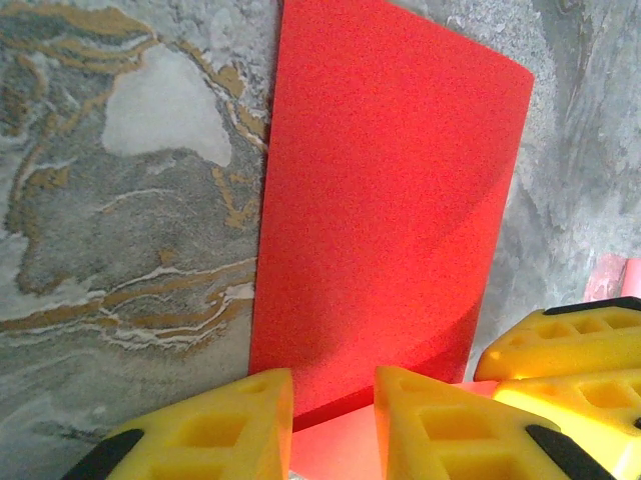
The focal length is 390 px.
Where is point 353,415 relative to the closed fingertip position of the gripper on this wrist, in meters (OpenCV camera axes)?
(0.007, 0.018, 0.025)

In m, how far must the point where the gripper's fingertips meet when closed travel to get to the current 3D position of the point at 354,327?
0.02

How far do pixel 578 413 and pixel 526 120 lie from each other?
4.29 inches

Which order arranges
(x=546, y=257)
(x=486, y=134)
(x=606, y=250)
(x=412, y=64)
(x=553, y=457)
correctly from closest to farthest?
(x=553, y=457)
(x=412, y=64)
(x=486, y=134)
(x=546, y=257)
(x=606, y=250)

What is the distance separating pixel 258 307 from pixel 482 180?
0.309 feet

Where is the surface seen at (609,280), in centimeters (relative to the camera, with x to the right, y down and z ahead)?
(25.0, 3.5, 34.2)

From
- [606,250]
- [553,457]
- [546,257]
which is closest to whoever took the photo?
[553,457]

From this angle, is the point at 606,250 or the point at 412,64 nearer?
the point at 412,64

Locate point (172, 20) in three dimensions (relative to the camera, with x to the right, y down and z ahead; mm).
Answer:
(-24, -35, 61)

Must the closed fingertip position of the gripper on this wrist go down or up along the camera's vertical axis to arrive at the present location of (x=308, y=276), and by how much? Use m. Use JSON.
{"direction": "up", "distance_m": 0.027}

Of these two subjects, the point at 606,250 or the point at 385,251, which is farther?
the point at 606,250

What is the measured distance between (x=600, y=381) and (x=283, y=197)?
0.11 meters

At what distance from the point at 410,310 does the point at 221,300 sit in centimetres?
6.8

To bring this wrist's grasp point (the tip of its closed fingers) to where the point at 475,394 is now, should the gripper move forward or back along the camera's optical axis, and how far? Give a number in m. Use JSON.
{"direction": "back", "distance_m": 0.020}

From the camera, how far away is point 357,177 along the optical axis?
9.6cm

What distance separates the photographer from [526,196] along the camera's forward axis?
6.84 inches

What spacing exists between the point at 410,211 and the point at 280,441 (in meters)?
0.07

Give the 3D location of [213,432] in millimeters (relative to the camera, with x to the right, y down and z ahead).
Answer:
(-21, 35, 72)

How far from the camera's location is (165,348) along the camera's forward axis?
0.238ft

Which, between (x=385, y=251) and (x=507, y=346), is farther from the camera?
(x=507, y=346)

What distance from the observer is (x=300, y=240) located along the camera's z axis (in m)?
0.09

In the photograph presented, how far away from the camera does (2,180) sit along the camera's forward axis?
52mm

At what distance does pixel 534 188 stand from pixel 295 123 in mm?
141

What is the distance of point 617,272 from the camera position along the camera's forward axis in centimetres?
36.0

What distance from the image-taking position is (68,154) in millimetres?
56

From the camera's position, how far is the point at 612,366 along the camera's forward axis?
13.0 cm

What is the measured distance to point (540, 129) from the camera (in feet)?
0.55
